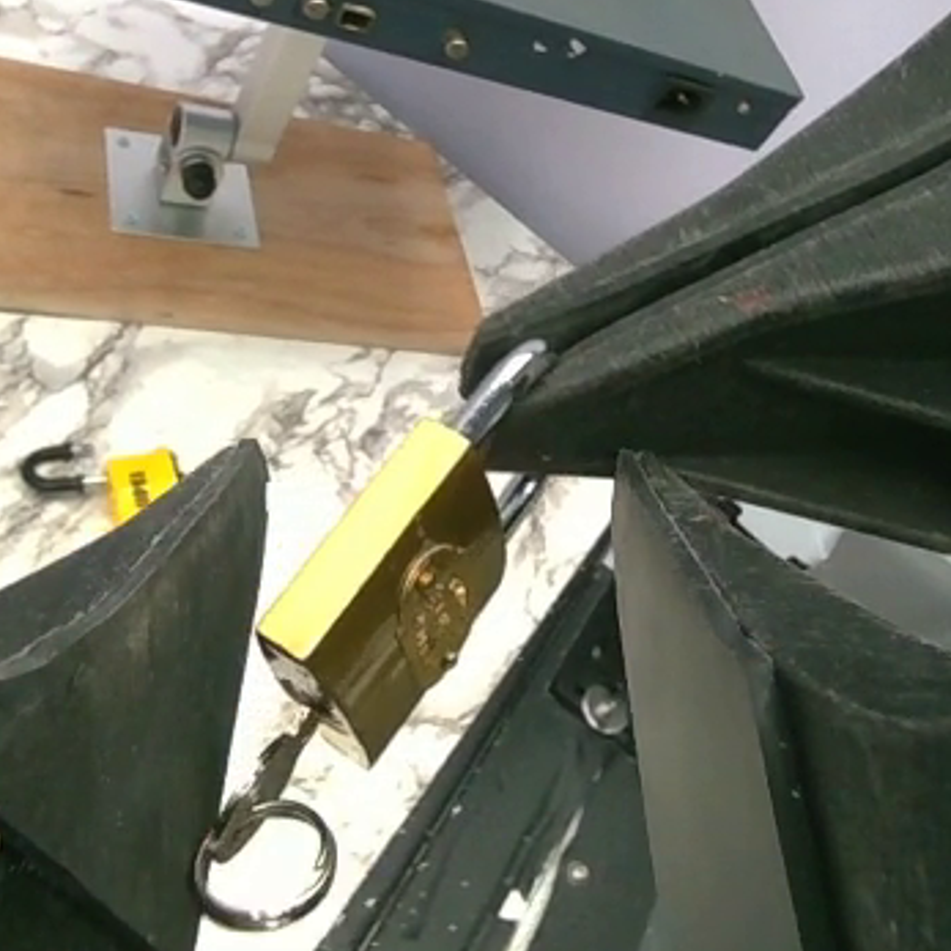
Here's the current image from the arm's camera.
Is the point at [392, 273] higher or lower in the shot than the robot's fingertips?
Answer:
The point at [392, 273] is higher in the shot.
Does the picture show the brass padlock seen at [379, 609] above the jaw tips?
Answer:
No.
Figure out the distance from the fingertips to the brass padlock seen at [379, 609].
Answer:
Roughly 1 inch.
